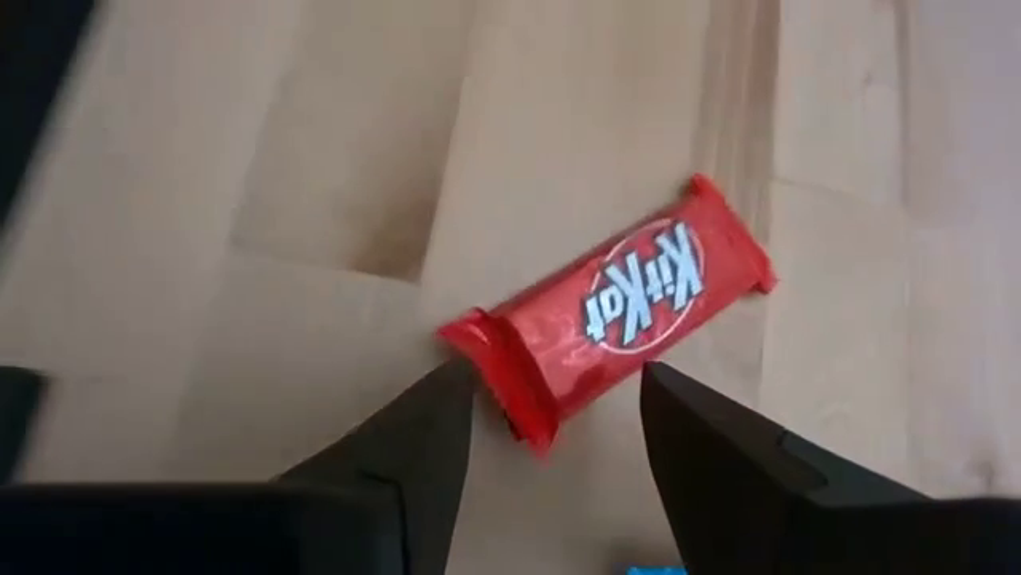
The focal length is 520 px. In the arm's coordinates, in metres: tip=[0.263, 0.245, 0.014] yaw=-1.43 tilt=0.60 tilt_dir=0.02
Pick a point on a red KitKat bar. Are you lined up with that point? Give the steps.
Red KitKat bar: at (576, 333)
Where the gripper would land if lowered straight down: (558, 380)
Gap right in the image ≈ 0.005 m
Gap up in the image ≈ 0.011 m
Image right, in the arm's axes = (cos(yaw), sin(yaw)) = (cos(-1.43), sin(-1.43)) = (0.140, -0.990)
Image up, in the arm's axes = (-sin(yaw), cos(yaw)) = (0.990, 0.140)
Move = gap right · image right + gap up · image up = 0.005 · (0.140, -0.990) + 0.011 · (0.990, 0.140) = (0.012, -0.003) m
Goal = tip + move = (0.263, 0.245) + (0.012, -0.003) = (0.275, 0.242) m
Length of the move = √(0.012² + (-0.003)²) = 0.012 m
Lined up (within 0.02 m)? 0.012 < 0.02, so yes
